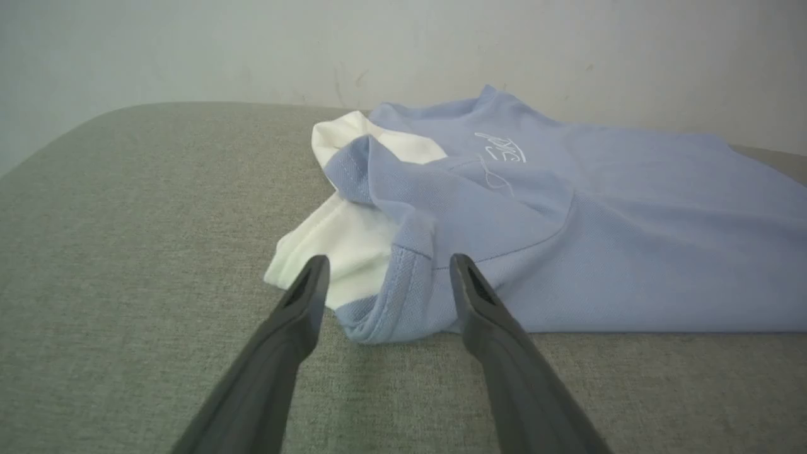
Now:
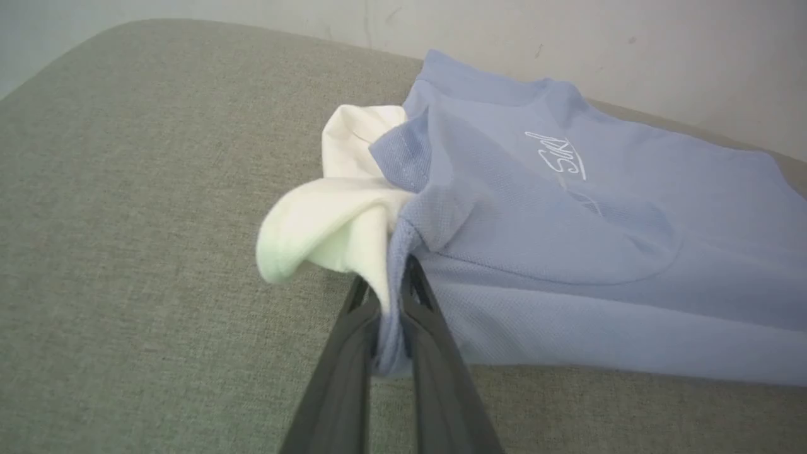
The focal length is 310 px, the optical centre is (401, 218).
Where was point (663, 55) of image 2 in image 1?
[624, 74]
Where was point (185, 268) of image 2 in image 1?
[129, 337]
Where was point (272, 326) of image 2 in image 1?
hidden
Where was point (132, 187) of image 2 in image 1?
[87, 259]
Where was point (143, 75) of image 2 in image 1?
[115, 153]
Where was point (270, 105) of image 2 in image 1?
[237, 165]
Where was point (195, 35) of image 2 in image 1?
[170, 114]
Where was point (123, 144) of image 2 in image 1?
[85, 218]
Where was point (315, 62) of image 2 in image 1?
[284, 123]
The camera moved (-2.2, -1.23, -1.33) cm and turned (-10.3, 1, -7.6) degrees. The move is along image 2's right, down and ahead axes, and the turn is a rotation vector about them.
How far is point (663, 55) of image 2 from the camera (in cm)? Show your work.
Match in image 1: (624, 74)
Lens distortion: too large to triangulate
Depth by eye: about 43.4 cm
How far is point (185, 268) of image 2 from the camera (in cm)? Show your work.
Match in image 1: (129, 337)
Lens distortion: too large to triangulate
Depth by eye: about 15.3 cm
